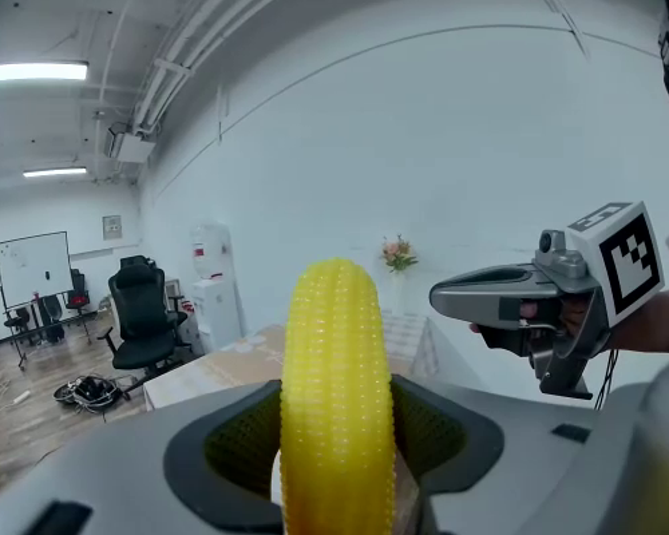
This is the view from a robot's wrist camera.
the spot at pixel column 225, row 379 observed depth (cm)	46.6
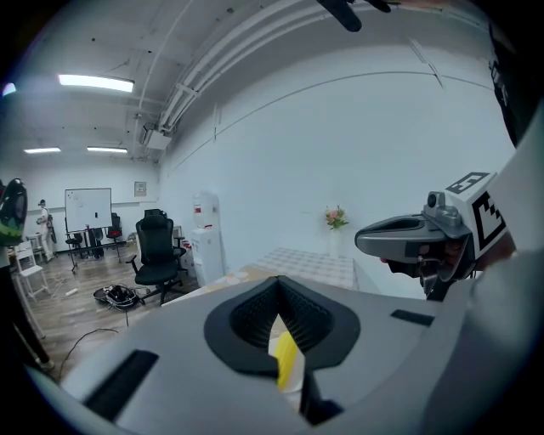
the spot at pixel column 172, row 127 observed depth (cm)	183.2
